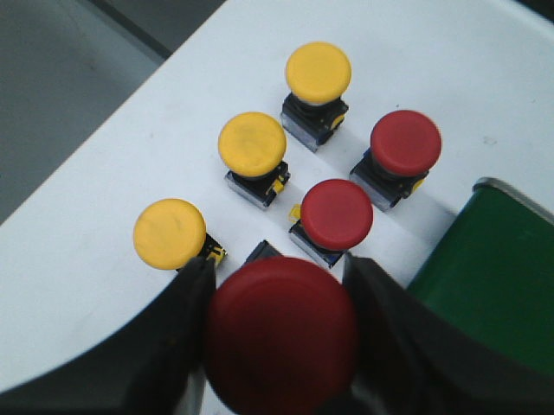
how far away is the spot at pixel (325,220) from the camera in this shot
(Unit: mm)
220
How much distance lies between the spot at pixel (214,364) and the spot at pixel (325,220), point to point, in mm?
129
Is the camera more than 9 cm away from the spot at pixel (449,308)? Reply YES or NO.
YES
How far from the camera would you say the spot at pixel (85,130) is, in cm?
114.0
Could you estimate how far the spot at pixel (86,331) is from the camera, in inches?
10.9
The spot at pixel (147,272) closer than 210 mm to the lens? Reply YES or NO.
NO
